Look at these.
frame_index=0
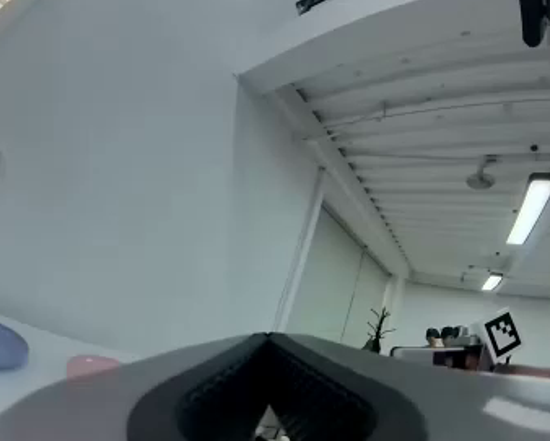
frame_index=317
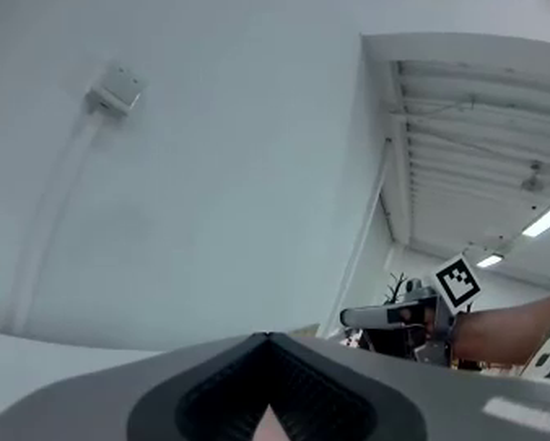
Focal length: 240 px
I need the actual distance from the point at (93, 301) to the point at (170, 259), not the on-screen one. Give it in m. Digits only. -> 0.21
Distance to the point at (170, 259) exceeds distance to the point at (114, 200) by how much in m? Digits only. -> 0.15
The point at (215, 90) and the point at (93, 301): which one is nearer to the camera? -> point at (93, 301)
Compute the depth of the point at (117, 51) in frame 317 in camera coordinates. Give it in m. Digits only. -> 0.37
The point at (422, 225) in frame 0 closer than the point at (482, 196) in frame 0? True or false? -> false
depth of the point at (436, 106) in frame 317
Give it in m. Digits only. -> 1.74
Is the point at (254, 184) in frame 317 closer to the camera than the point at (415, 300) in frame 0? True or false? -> true
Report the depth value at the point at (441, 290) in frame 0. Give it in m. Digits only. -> 4.41
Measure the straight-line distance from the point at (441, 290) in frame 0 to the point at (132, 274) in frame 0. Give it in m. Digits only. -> 5.43
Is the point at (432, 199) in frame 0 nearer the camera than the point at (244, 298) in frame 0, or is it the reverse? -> point at (244, 298) in frame 0
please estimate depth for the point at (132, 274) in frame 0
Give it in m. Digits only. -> 1.05
